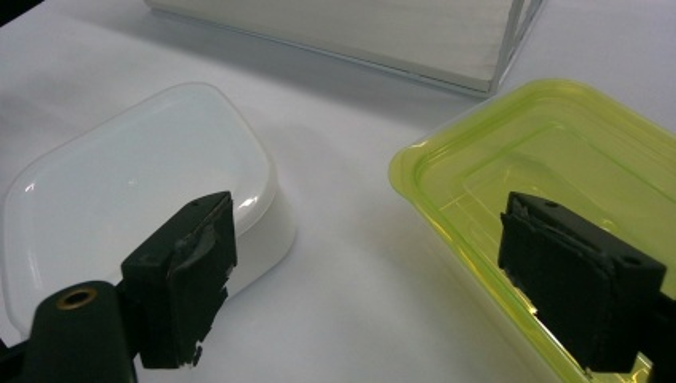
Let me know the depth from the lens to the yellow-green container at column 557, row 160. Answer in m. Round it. The yellow-green container at column 557, row 160 is at a depth of 0.21 m.
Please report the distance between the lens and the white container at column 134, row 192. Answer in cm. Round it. Measured from the camera, the white container at column 134, row 192 is 16 cm away.
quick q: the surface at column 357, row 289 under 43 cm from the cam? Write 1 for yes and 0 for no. 1
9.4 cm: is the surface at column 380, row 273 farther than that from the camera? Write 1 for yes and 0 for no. 1
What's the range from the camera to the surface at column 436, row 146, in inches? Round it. The camera sees the surface at column 436, row 146 at a depth of 9 in.
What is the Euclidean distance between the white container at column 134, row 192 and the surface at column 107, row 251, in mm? From the white container at column 134, row 192 to the surface at column 107, row 251 it is 30 mm.
